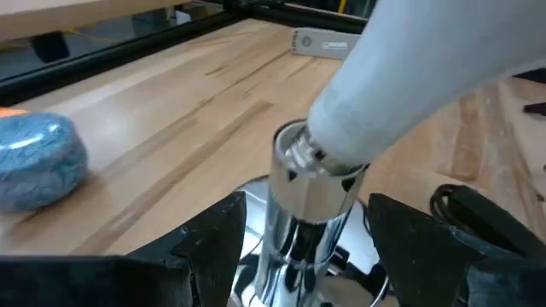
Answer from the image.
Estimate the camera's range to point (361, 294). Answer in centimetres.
13.5 cm
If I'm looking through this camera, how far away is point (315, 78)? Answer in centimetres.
32.1 cm
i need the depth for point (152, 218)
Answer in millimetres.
161 mm
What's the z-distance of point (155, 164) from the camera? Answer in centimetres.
20.1 cm
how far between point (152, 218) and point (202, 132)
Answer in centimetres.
9.3 cm
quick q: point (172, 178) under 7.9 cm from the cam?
No
